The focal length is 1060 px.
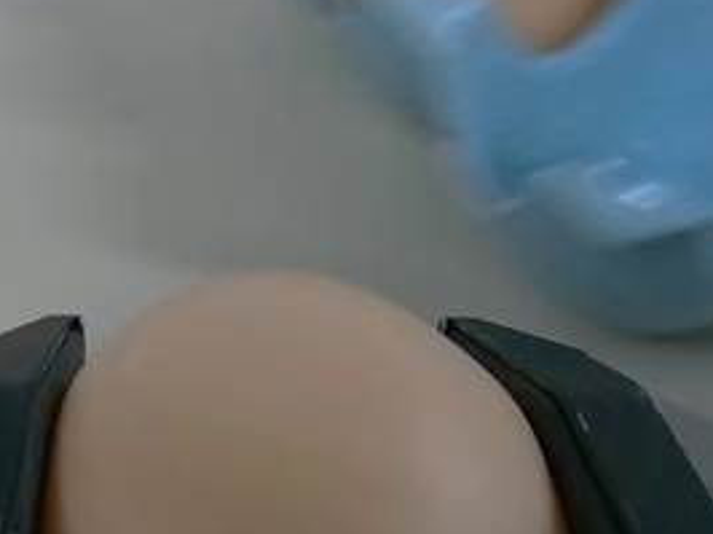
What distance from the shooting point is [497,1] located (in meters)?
0.154

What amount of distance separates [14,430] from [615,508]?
39 mm

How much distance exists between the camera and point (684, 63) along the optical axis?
0.488ft

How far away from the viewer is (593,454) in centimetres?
7.4

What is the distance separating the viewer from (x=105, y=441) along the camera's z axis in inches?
2.75

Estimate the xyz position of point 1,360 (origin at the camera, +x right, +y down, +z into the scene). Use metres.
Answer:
(-0.027, 0.007, 0.078)

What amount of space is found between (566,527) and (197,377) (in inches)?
1.06

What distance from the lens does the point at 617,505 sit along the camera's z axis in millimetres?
70

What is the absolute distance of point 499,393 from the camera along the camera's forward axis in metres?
0.079

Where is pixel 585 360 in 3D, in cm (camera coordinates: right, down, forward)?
(1.8, 0.8, 9.0)

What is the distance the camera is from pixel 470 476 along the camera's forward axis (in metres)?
0.070

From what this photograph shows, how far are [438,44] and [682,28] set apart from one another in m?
0.032

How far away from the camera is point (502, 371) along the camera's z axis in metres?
0.087

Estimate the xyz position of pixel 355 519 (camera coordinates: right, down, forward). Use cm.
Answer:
(0.0, 1.6, 6.6)

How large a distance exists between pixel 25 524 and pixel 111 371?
0.044ft

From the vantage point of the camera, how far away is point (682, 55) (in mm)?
149
